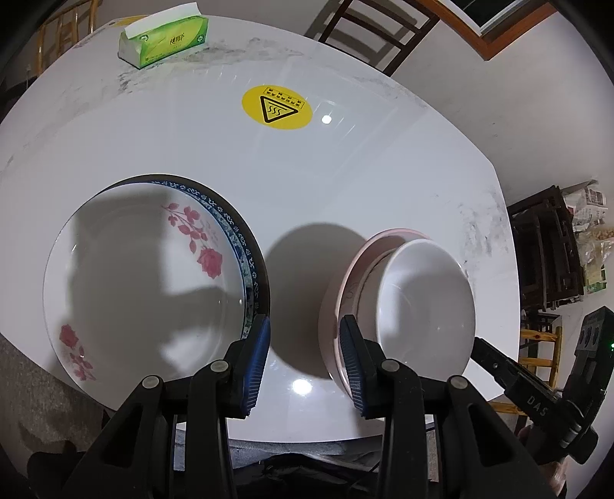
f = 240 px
(1) What's the camera depth reading for the point at [290, 149] in centimetres? A rough figure will do. Reply in plain English.
Solution: I'd estimate 25 cm.
(2) What's the camera depth reading for the blue-patterned plate @ [245, 250] in centimetres? A rough figure will do. Reply in plain English.
Solution: I'd estimate 18 cm.
(3) What's the camera depth reading for the round yellow warning sticker @ [276, 107] in centimetres? A rough figure will do. Reply in plain English.
Solution: I'd estimate 26 cm.
(4) What's the camera depth reading for the white bowl @ [426, 303] in centimetres? A rough figure will do. Reply in plain English.
Solution: I'd estimate 18 cm.
(5) What's the camera depth reading for the pink plate @ [345, 276] in centimetres? A rough figure will do. Reply in plain English.
Solution: I'd estimate 14 cm.
(6) What's the camera depth reading for the point at [375, 72] in centimetres? A rough figure will do. Reply in plain English.
Solution: I'd estimate 41 cm.
(7) how far the round yellow warning sticker @ [276, 107] from the white bowl @ [426, 303]
In centimetres, please. A rough figure will do. Reply in plain English.
Solution: That's roughly 29 cm.
